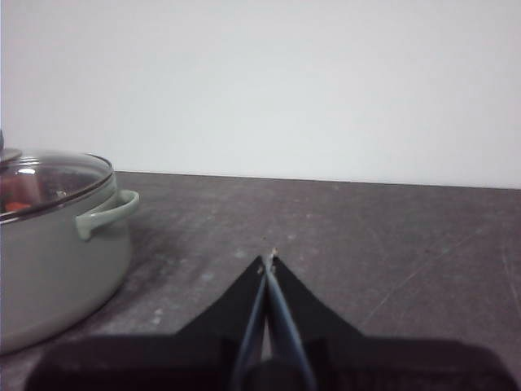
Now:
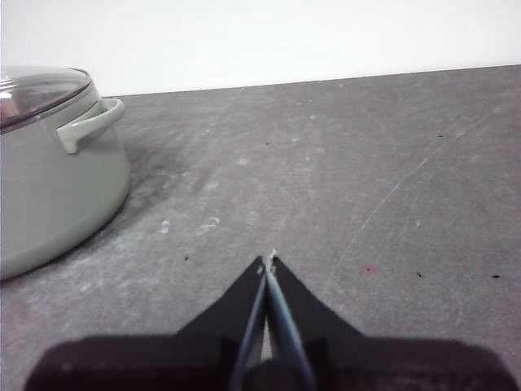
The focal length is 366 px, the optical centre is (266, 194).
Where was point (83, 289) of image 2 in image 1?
hidden
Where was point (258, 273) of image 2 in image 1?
on the gripper
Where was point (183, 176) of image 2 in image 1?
[181, 263]
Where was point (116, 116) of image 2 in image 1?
[133, 209]
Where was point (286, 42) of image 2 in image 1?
[289, 144]
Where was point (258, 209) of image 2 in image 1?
hidden
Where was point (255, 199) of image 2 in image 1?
hidden
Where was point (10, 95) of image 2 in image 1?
[33, 171]
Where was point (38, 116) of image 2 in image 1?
[61, 205]
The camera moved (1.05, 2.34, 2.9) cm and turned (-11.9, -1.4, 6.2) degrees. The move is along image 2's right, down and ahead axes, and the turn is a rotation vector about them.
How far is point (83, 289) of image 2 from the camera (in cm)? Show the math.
Match in image 1: hidden, so can't triangulate
Estimated depth ≈ 31.6 cm
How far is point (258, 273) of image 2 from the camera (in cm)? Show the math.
Match in image 1: it moves with the camera, so can't triangulate
Estimated depth ≈ 11.1 cm
